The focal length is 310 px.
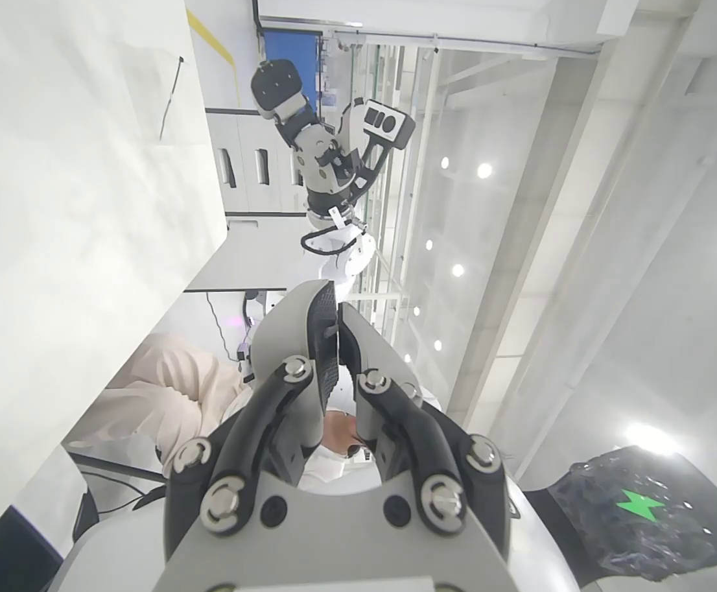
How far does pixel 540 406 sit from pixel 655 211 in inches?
80.49

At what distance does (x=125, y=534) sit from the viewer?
31.4 centimetres

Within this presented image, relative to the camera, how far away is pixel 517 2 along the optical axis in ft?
8.65

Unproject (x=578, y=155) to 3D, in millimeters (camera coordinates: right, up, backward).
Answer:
(1717, 1105, -2454)

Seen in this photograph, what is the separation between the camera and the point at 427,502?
2.40 inches

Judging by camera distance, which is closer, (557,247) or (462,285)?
(557,247)

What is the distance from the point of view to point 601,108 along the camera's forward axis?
2.31m

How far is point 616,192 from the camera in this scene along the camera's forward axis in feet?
8.14

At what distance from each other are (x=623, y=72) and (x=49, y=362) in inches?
132.07

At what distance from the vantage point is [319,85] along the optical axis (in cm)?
384.7

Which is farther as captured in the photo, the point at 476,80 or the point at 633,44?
the point at 476,80

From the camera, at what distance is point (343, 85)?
4128 millimetres

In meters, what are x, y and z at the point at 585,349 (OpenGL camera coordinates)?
(1.993, -0.467, -2.751)

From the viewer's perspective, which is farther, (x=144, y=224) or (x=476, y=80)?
(x=476, y=80)

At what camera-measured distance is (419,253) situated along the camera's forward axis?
4.82 meters

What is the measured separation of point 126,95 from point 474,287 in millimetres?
3852

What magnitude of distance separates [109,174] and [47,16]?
12.2cm

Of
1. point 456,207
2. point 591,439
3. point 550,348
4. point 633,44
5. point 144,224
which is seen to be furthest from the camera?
point 456,207

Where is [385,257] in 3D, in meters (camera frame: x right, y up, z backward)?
(0.456, 0.654, -5.169)

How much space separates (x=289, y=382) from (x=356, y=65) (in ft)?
16.60

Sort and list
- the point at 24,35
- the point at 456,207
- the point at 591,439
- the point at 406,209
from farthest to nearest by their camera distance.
the point at 406,209, the point at 456,207, the point at 591,439, the point at 24,35

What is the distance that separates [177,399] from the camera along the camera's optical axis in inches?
31.92

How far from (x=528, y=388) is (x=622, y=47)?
9.888ft
